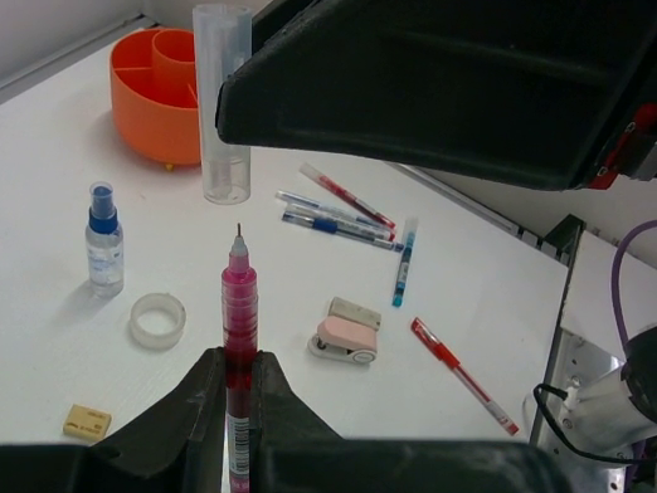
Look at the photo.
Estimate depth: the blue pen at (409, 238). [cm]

59.7cm

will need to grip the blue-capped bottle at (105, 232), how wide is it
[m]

0.030m

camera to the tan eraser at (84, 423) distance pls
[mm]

392mm

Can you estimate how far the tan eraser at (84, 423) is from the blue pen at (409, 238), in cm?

42.1cm

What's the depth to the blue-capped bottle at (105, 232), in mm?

399mm

